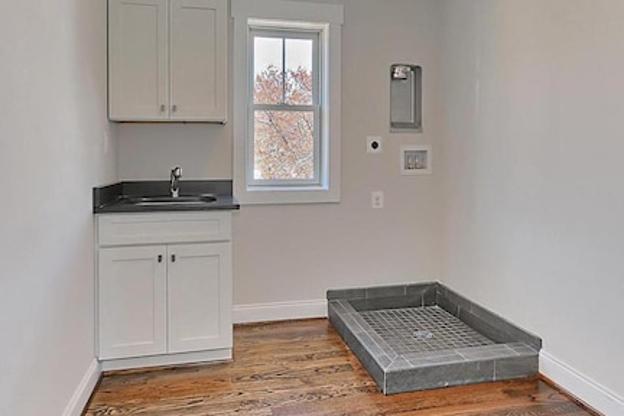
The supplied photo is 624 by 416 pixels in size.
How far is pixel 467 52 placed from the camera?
321 centimetres

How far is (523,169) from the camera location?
2.68 m

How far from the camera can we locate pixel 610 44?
2.05 m

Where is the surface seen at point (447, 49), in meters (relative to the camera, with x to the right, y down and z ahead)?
(1.04, -1.22, 3.48)

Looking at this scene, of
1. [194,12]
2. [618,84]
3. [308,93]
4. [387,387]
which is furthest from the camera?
[308,93]

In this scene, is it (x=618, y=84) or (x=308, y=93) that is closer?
(x=618, y=84)

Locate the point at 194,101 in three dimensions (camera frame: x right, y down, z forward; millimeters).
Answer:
(-748, -677, 2878)

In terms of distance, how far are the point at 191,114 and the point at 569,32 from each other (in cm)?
218

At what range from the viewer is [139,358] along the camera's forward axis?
266cm

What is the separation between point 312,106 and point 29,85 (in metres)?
2.17

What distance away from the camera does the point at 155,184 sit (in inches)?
125

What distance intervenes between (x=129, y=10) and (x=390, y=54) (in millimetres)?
1889

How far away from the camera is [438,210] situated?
367cm

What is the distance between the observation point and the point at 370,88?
3478mm

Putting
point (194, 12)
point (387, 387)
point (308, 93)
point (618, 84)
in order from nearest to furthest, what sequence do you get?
1. point (618, 84)
2. point (387, 387)
3. point (194, 12)
4. point (308, 93)

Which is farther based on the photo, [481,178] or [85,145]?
[481,178]

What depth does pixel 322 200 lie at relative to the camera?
3.43 meters

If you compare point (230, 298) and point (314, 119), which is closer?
point (230, 298)

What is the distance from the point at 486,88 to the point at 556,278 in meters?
1.29

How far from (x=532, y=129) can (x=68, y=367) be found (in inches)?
104

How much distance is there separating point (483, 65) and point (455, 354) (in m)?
1.84

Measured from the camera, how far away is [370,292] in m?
3.57

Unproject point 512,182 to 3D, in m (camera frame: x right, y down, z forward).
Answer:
(1.21, -0.16, 2.79)
